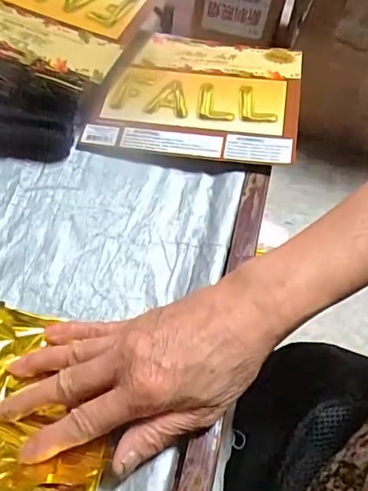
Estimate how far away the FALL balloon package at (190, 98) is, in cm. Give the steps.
Opposite edges: (97, 97), (298, 121)
Actual size ≈ 19.7 cm
Apparent size = √((298 − 97)² + (121 − 97)²) = 202 px
Focal length ≈ 490 px
Depth = focal length × actual size ÷ apparent size = 490 × 19.7 ÷ 202 = 47.8 cm
